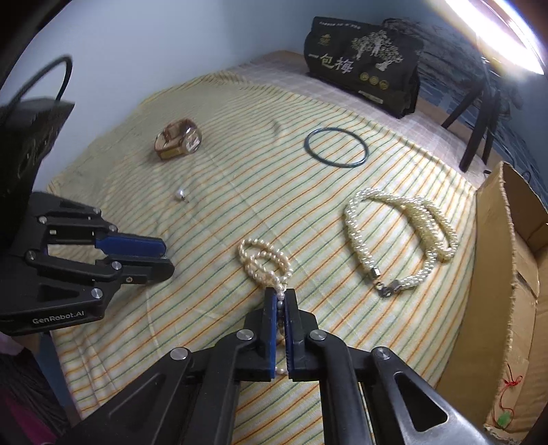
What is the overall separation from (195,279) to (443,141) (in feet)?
1.258

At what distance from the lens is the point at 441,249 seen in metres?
0.132

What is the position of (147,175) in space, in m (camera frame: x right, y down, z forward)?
(-0.148, -0.073, 0.206)

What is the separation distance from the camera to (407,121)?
0.822ft

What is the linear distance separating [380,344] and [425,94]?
0.644 m

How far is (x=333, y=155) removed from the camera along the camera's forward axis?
201 mm

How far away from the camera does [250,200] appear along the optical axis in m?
0.175

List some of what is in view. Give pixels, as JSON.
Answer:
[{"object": "open cardboard box", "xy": [506, 259]}, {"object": "pink pearl strand", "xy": [265, 259]}, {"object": "dark bangle", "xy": [337, 147]}, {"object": "thick cream beaded necklace", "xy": [404, 233]}]

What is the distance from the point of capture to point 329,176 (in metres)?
0.186

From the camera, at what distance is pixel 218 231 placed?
0.532ft

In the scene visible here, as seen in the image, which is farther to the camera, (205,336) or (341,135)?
(341,135)

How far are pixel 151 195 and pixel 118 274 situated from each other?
0.115m

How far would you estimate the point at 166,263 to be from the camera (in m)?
0.138

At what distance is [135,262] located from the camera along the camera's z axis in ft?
0.387

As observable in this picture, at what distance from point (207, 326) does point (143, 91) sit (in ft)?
1.579

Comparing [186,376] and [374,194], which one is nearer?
[186,376]

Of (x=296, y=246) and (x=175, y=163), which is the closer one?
(x=296, y=246)

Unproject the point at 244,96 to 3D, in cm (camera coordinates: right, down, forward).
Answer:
(-4.9, -22.8, 28.2)
